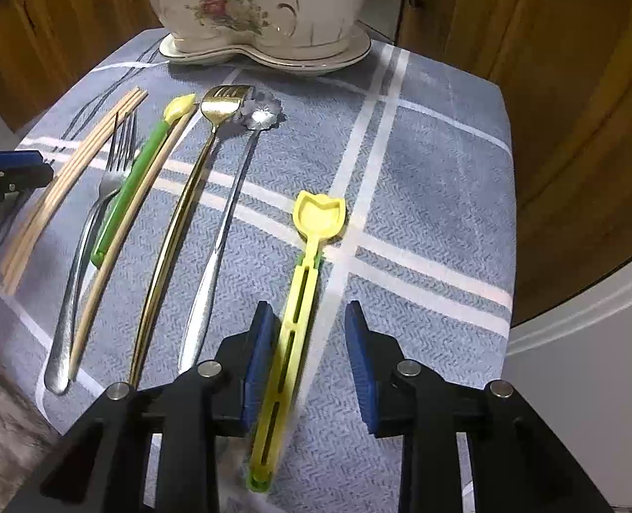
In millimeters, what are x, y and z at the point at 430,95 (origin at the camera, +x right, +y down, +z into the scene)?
(88, -120, 198)

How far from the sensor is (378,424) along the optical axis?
66 millimetres

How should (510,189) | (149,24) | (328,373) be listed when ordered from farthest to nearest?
(149,24) > (510,189) > (328,373)

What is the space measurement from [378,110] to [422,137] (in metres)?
0.036

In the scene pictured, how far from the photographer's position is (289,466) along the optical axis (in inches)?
4.05

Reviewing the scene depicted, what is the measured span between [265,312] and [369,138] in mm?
124

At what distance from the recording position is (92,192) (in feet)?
0.523

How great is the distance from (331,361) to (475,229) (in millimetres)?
102

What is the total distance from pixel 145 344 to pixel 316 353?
3.09 inches

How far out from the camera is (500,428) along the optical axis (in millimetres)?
55

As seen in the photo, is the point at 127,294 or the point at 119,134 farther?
the point at 119,134

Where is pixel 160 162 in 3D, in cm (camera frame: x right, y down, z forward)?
(-9.7, -5.8, 16.7)

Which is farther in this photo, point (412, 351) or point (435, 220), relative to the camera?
point (435, 220)

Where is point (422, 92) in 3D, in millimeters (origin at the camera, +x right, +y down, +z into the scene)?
(82, -123, 199)

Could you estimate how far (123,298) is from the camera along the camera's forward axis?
0.131 meters

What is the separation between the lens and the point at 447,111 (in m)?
0.191

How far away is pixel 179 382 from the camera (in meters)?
0.072

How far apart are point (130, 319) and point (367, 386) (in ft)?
0.376

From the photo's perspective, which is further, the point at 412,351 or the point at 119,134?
the point at 119,134

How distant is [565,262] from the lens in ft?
0.939

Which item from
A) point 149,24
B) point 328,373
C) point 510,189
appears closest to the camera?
point 328,373

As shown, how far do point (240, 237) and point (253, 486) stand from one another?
11.5 cm

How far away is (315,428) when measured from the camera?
0.111 m
